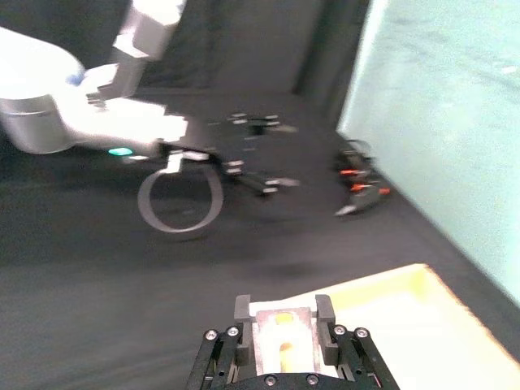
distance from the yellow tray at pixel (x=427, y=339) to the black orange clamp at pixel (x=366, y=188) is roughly 22.3 centimeters
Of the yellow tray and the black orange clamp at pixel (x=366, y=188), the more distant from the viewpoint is the black orange clamp.
